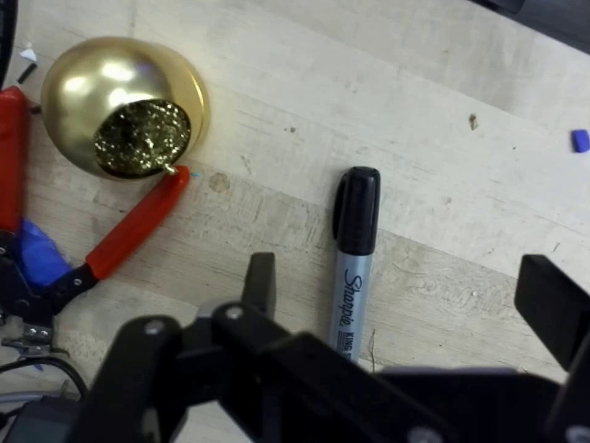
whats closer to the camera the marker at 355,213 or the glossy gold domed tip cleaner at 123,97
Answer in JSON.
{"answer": "glossy gold domed tip cleaner"}
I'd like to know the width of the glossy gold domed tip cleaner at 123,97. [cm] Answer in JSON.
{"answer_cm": 8}
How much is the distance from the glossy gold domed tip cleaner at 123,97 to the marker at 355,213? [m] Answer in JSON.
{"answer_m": 0.13}
